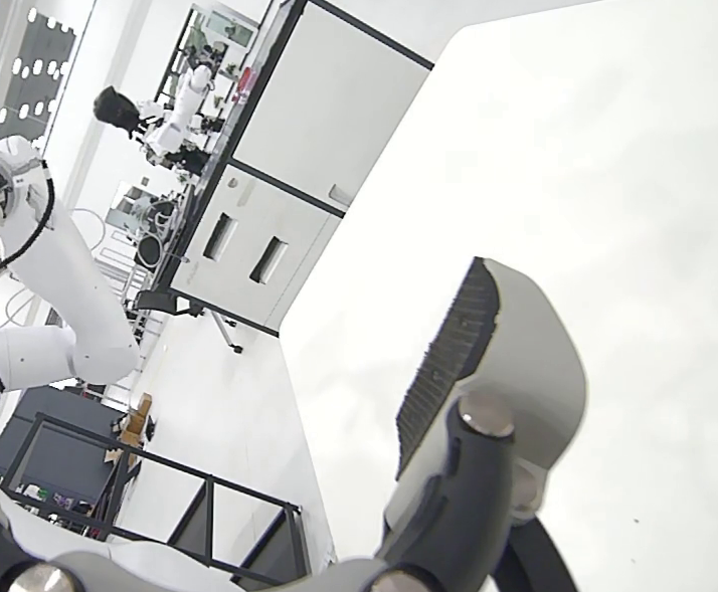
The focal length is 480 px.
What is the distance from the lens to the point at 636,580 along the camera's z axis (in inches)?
11.70

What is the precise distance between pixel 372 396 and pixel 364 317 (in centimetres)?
12.5

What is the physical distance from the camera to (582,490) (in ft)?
1.134

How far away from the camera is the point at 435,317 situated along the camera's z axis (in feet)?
1.791

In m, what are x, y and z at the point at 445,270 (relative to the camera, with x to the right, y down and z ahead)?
(0.090, -0.028, 0.564)

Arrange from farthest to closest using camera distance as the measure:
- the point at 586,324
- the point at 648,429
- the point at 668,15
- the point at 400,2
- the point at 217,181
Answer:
1. the point at 400,2
2. the point at 217,181
3. the point at 668,15
4. the point at 586,324
5. the point at 648,429

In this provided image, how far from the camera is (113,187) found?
5352 mm

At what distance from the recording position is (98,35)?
5.078m

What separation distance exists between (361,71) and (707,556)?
38.80 inches

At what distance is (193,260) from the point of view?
43.37 inches

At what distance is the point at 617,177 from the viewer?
42.4 cm

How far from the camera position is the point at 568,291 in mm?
421

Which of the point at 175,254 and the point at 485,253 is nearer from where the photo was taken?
the point at 485,253

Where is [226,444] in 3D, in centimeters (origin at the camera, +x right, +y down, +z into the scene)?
(-81.4, 92.2, 291.6)

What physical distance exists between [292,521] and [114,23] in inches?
230.56

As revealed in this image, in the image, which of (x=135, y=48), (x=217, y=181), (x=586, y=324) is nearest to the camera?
(x=586, y=324)

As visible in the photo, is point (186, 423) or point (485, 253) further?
point (186, 423)

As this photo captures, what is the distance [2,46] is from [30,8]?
22.26 inches

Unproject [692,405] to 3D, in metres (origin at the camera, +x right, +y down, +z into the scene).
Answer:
(0.185, 0.061, 0.314)

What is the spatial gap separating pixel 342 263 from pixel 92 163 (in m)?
5.717

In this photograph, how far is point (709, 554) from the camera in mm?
275

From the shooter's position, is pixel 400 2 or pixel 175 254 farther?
pixel 400 2

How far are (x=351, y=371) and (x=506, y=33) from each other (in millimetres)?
477
